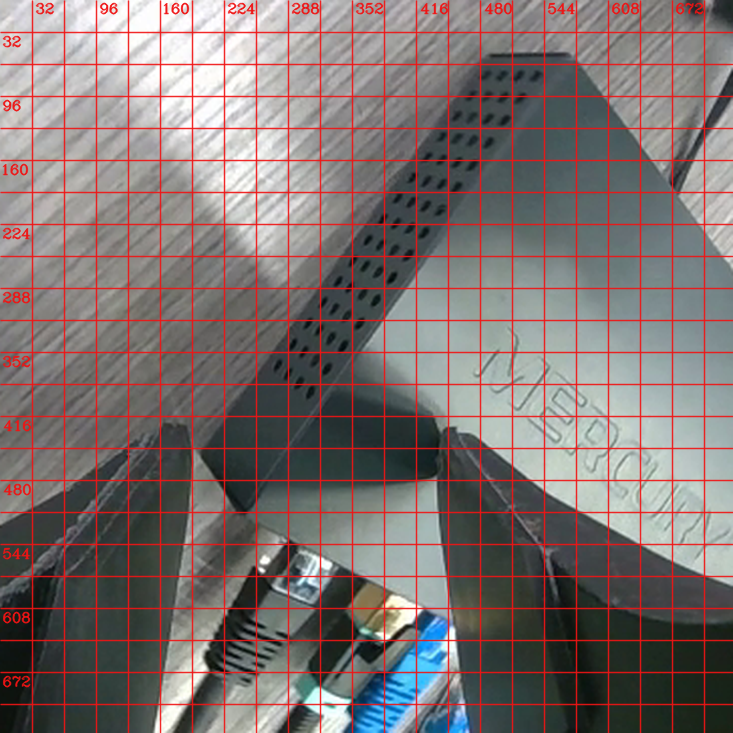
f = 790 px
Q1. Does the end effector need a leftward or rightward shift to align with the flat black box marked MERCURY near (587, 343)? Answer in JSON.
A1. {"value": "right"}

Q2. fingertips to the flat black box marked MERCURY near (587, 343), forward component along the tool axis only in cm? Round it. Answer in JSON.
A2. {"value_cm": 2}

